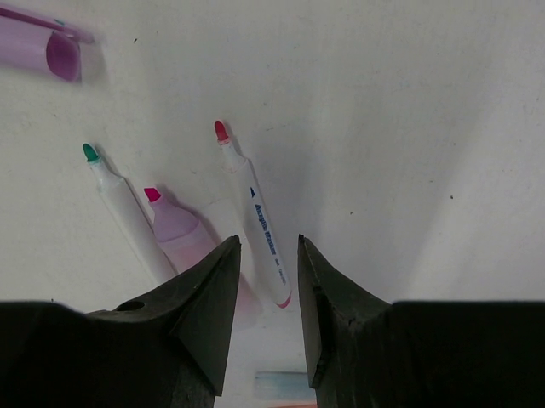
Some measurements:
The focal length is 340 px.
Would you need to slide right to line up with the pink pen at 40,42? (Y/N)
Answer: N
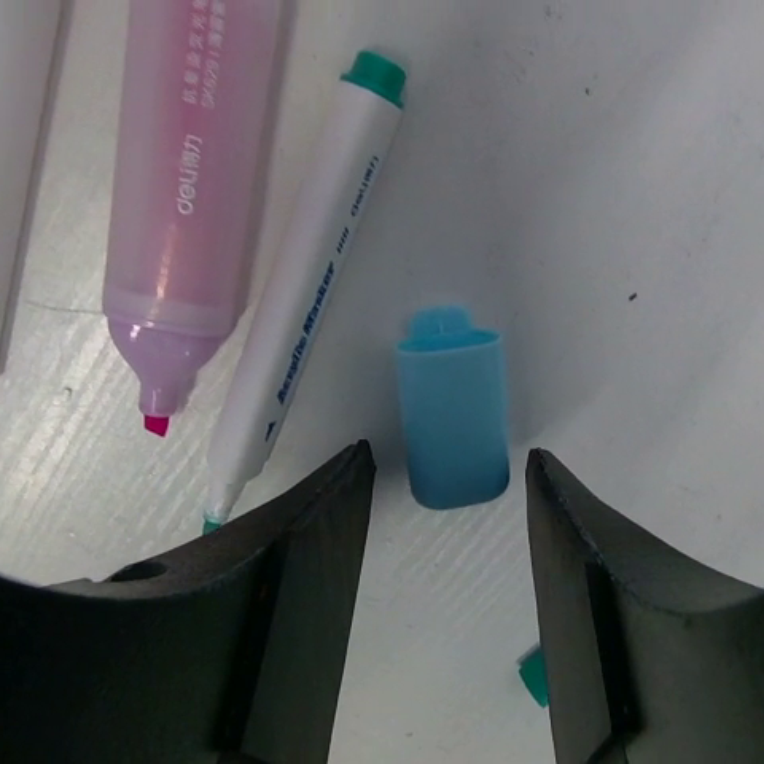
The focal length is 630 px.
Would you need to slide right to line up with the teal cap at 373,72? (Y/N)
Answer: N
